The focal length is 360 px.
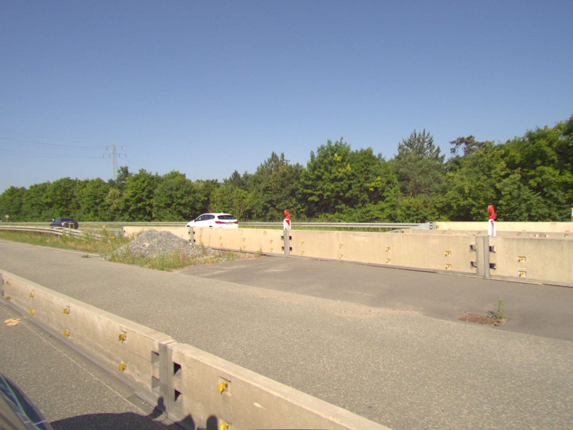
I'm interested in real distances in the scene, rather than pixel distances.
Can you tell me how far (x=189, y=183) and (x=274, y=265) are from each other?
41313 mm

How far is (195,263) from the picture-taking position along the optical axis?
1104cm

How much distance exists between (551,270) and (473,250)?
1378 mm

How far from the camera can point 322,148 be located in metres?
34.5

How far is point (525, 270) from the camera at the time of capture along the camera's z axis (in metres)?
6.89

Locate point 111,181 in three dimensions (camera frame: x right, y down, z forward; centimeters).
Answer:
(-2881, -538, 5968)

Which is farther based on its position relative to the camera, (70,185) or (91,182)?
(70,185)

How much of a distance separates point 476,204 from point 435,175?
9217 millimetres

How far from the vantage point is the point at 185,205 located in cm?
4793

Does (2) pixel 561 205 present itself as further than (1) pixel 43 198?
No

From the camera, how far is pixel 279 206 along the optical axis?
3758cm

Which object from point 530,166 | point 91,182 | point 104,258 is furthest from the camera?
point 91,182

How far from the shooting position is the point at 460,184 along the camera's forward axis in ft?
90.7

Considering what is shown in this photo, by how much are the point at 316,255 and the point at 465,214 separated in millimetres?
21645

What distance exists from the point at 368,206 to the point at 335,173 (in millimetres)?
4037

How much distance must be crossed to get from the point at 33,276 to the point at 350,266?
8.39 m

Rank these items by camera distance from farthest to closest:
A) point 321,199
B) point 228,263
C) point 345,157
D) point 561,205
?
1. point 321,199
2. point 345,157
3. point 561,205
4. point 228,263

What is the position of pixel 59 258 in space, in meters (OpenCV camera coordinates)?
(-9.09, 1.67, 14.51)

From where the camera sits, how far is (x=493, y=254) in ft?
23.7

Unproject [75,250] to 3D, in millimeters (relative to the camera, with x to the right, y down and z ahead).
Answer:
(-10411, 1710, 17894)

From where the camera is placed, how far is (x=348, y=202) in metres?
32.3

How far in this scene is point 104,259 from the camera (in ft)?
43.2

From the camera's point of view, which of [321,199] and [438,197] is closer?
[438,197]
